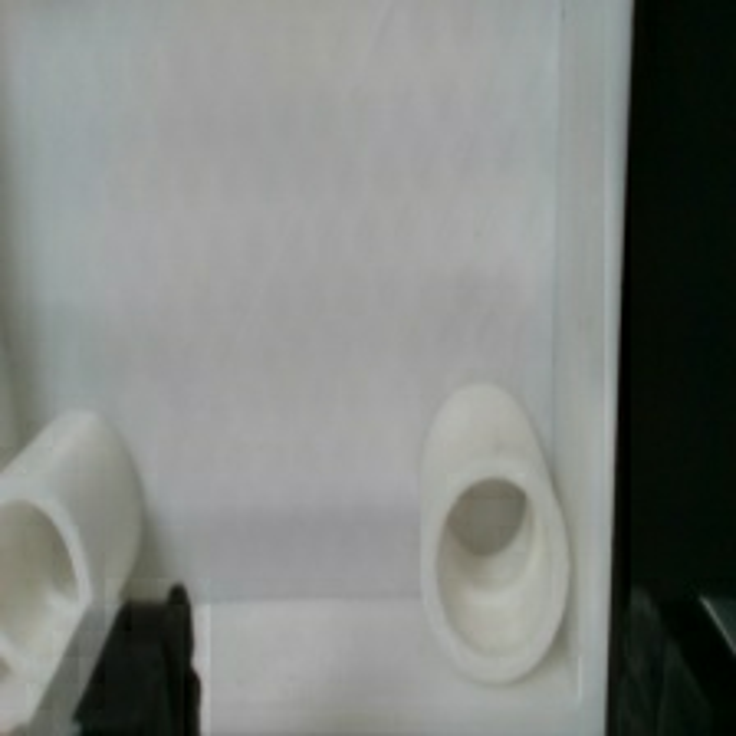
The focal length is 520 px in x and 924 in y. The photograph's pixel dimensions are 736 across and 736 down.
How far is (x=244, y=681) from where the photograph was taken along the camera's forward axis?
13.0cm

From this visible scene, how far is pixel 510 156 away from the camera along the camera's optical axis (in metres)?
0.126

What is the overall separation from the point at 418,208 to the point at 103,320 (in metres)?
0.087

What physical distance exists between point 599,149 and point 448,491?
5.8 cm

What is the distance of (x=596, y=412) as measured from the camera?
12.5cm

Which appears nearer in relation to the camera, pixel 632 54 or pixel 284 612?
pixel 632 54

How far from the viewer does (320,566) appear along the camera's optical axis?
147mm

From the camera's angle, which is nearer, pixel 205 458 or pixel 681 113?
pixel 681 113

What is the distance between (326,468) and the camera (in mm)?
143

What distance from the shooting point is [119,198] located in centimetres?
13.6

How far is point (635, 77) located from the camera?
124 mm

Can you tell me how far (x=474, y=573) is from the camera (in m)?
0.132

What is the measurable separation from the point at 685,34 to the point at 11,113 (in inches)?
6.63

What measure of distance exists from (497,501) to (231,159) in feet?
0.277

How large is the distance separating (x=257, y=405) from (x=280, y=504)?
17mm

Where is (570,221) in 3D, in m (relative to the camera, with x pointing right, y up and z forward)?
(0.048, 0.019, 0.127)

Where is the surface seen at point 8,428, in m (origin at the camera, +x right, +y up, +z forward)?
(-0.104, -0.011, 0.149)

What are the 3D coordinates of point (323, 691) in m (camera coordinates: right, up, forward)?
(-0.012, -0.045, 0.127)

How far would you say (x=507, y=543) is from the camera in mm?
136

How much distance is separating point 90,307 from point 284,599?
7.0 cm

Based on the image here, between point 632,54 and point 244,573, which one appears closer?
point 632,54
